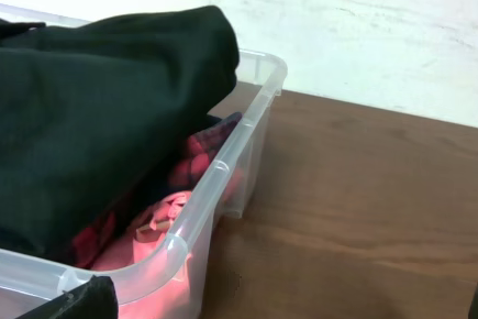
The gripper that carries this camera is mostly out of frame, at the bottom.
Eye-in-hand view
Do you need to move left to be aligned with the black garment located at (66, 124)? Yes or no?
yes
Determine if the end effector, advanced 0.05 metres along its pointing direction, would still be short of the black garment located at (66, 124). Yes or no?
yes
Using the camera on my hand, how far up or down is the black garment located at (66, 124) from where I point?
up: 0.020 metres
